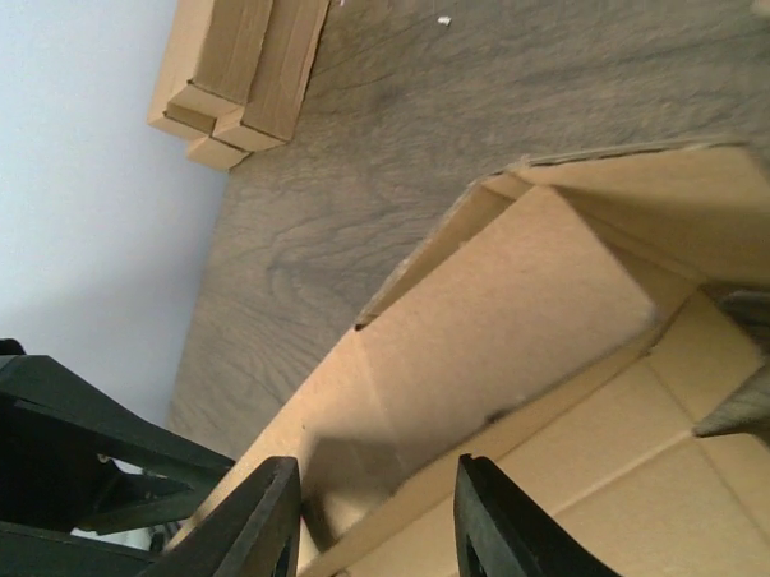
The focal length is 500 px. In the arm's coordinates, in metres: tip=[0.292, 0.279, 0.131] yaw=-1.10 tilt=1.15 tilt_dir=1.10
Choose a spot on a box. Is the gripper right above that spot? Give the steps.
Box: pixel (548, 338)
Spot straight below the gripper: (377, 486)
Error right in the picture ≈ 0.043 m
Error up in the picture ≈ 0.018 m
Picture right, in the arm's axes = (cos(yaw), sin(yaw)) = (cos(-1.10), sin(-1.10)) = (0.454, -0.891)
Picture up, in the arm's axes = (-sin(yaw), cos(yaw)) = (0.891, 0.454)
Move = error right × picture right + error up × picture up = 0.043 × (0.454, -0.891) + 0.018 × (0.891, 0.454) = (0.036, -0.030) m
Target = tip + move = (0.292, 0.279) + (0.036, -0.030) = (0.328, 0.249) m
Length of the move = √(0.036² + (-0.030)²) = 0.047 m
Lined up (within 0.02 m)? 0.047 ≥ 0.02, so no
